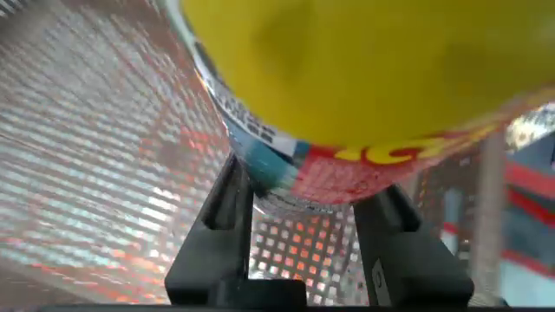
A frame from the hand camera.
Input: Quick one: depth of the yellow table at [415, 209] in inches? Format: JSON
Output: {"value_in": null}
Input: Estimate how far from the lens the spot at pixel [152, 230] is. (Unit: inches) Format: JSON
Output: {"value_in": 10.9}
Input: what is distance between the spot at pixel [157, 37] and the spot at pixel [452, 234]
(Unit: inches) Format: JSON
Output: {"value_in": 13.9}
